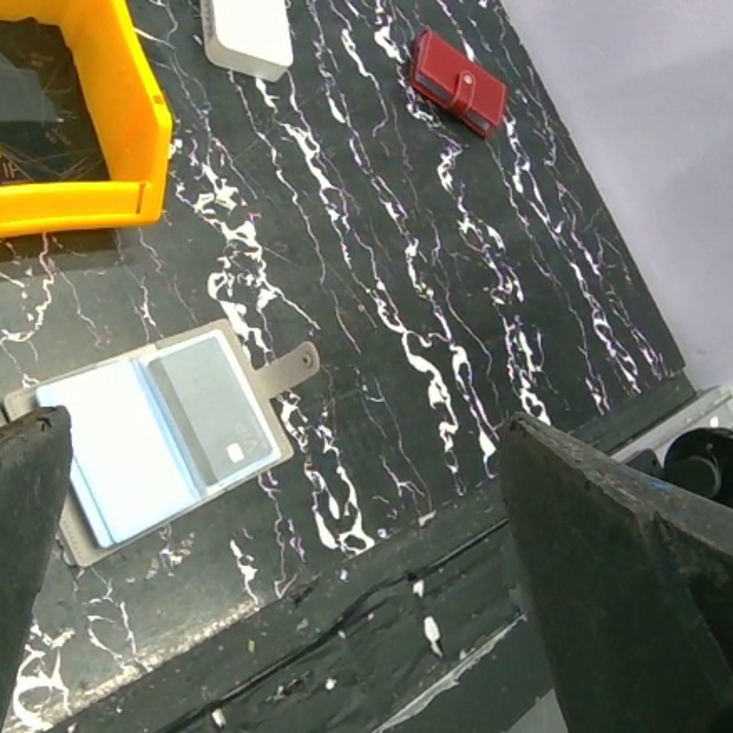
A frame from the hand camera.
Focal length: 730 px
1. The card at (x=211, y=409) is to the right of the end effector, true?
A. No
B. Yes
A
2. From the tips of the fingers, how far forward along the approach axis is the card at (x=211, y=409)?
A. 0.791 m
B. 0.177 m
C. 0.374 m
B
